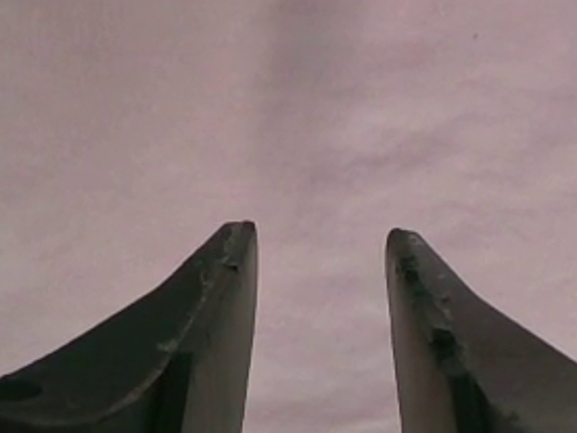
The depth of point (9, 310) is 226 mm.
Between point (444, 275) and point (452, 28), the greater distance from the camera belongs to point (452, 28).
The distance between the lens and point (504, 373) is 83 mm.
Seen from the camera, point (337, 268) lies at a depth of 227 mm.
